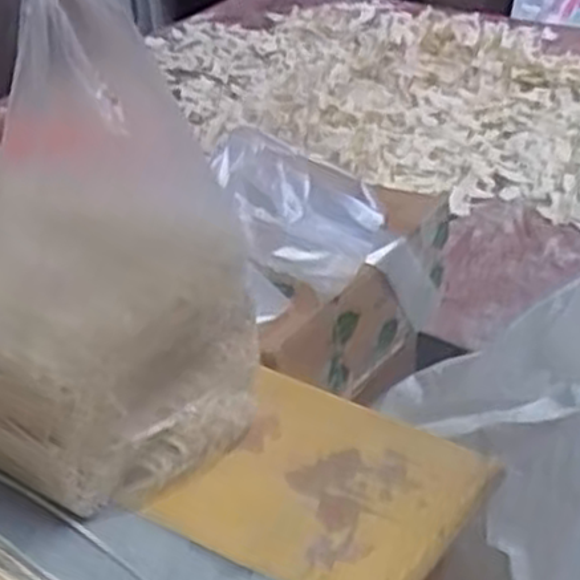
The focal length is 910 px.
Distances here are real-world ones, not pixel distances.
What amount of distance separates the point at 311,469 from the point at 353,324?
232 millimetres

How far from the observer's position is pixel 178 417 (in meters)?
0.626

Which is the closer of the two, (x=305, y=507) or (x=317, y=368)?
(x=305, y=507)

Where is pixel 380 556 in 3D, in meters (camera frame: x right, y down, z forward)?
(0.058, 0.172, 0.572)

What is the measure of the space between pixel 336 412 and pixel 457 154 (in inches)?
33.39

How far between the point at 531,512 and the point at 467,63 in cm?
106.3

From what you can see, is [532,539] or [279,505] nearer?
[279,505]

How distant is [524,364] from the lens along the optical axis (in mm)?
889

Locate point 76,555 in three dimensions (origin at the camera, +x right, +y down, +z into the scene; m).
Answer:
(-0.139, 0.172, 0.567)

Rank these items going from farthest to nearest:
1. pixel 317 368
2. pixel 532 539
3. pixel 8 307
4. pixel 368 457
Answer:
pixel 317 368
pixel 532 539
pixel 368 457
pixel 8 307

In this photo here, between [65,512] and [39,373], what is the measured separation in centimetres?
11.2

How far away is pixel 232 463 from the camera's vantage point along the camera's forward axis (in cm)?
65.0

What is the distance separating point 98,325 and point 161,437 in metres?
0.099

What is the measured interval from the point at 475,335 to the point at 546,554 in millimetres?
447

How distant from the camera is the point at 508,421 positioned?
0.789 metres

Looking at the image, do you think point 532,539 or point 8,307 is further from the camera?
point 532,539

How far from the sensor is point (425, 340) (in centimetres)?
112.6

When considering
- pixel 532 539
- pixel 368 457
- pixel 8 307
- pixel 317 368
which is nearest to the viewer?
pixel 8 307

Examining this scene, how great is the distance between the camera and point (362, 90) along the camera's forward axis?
1636 millimetres

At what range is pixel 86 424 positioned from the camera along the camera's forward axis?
0.559m

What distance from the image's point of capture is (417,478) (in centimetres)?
62.3

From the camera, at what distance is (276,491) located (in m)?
0.629

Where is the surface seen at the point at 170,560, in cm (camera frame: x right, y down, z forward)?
(-7.7, 17.3, 56.4)
